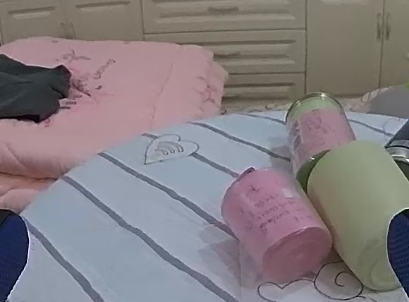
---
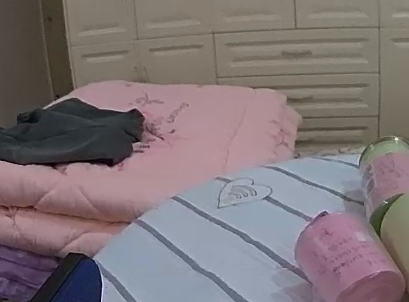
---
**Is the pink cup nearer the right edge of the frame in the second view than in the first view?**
Yes

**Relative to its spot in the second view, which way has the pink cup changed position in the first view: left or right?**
Left

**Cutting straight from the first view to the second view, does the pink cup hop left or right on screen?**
Right

